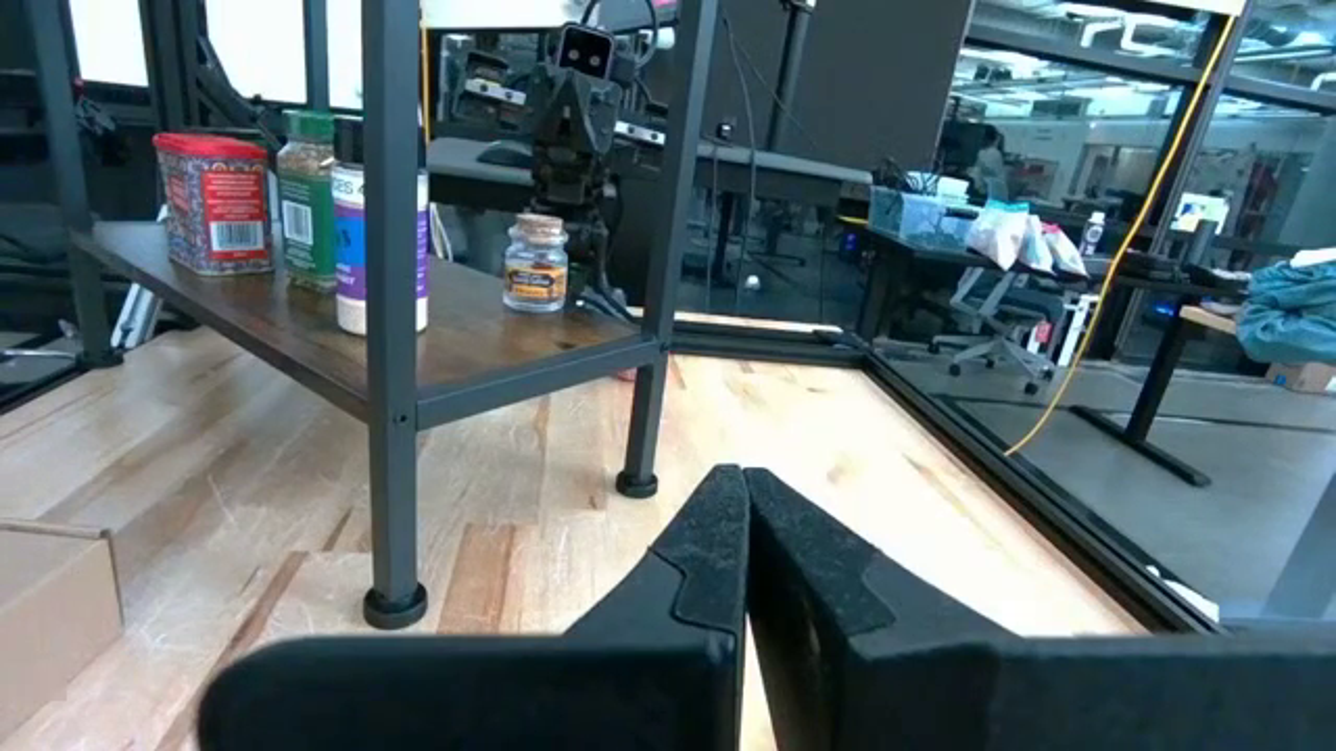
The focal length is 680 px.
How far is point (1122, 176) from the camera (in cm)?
334.7
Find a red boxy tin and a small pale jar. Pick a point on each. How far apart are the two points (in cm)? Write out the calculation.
Red boxy tin: at (211, 201), depth ~ 43.1 cm
Small pale jar: at (537, 265), depth ~ 45.3 cm
Gap across the image ~ 20.9 cm
Depth gap = 45.3 - 43.1 = 2.2 cm
Distance = sqrt(gap across the image**2 + depth gap**2) = sqrt(20.9**2 + 2.2**2) = 21.0 cm
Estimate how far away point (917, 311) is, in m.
3.951
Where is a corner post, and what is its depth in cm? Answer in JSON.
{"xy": [391, 313], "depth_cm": 28.5}
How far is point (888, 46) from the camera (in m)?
2.988
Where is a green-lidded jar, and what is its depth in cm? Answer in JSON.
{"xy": [305, 199], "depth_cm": 41.7}
